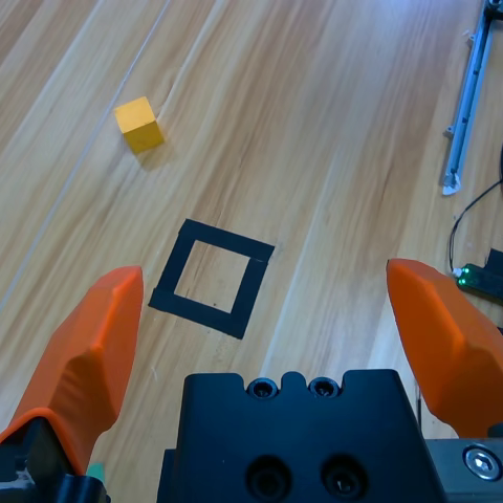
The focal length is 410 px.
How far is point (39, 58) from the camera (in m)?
0.55
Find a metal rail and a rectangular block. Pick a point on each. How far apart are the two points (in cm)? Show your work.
Metal rail: at (466, 105), depth: about 45.0 cm
Rectangular block: at (138, 125), depth: about 44.9 cm
Offset across the image: about 36.1 cm
Depth offset = 45.0 - 44.9 = 0.1 cm
Straight-line distance = sqrt(offset across the image^2 + depth offset^2) = sqrt(36.1^2 + 0.1^2) = 36.1 cm
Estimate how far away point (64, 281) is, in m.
0.44
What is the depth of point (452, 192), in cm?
42.7
